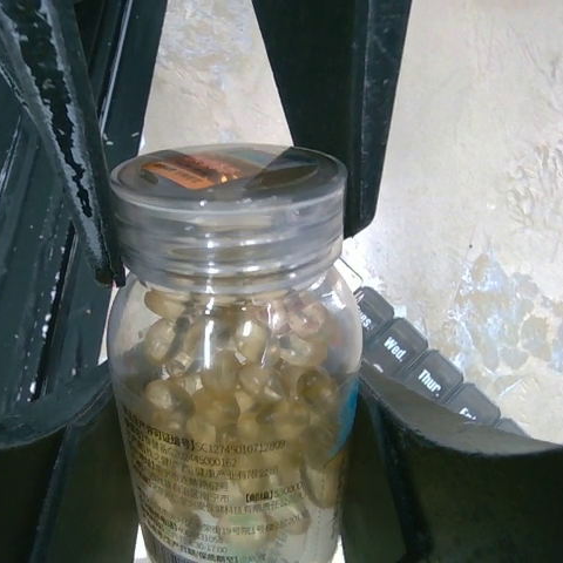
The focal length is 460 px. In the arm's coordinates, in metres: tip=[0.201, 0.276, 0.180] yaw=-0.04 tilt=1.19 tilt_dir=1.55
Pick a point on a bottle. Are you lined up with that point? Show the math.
Bottle: pixel (235, 343)
Going straight down, the gripper lands at: (238, 344)
Gap right in the image ≈ 0.005 m
Gap up in the image ≈ -0.014 m
Image right, in the arm's axes = (cos(yaw), sin(yaw)) = (cos(-0.04), sin(-0.04)) = (0.999, -0.040)
Image up, in the arm's axes = (-sin(yaw), cos(yaw)) = (0.040, 0.999)
Move = gap right × image right + gap up × image up = 0.005 × (0.999, -0.040) + (-0.014) × (0.040, 0.999) = (0.004, -0.014) m
Goal = tip + move = (0.201, 0.276) + (0.004, -0.014) = (0.205, 0.262) m
Length of the move = √(0.004² + (-0.014)²) = 0.015 m
Lined up (within 0.02 m)? 0.015 < 0.02, so yes
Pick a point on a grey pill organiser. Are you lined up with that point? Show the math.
Grey pill organiser: pixel (395, 348)
Going straight down, the gripper lands at: (238, 344)
Gap right in the image ≈ 0.090 m
Gap up in the image ≈ 0.023 m
Image right, in the arm's axes = (cos(yaw), sin(yaw)) = (cos(-0.04), sin(-0.04)) = (0.999, -0.040)
Image up, in the arm's axes = (-sin(yaw), cos(yaw)) = (0.040, 0.999)
Move = gap right × image right + gap up × image up = 0.090 × (0.999, -0.040) + 0.023 × (0.040, 0.999) = (0.091, 0.019) m
Goal = tip + move = (0.201, 0.276) + (0.091, 0.019) = (0.292, 0.295) m
Length of the move = √(0.091² + 0.019²) = 0.093 m
Lined up (within 0.02 m)? 0.093 ≥ 0.02, so no
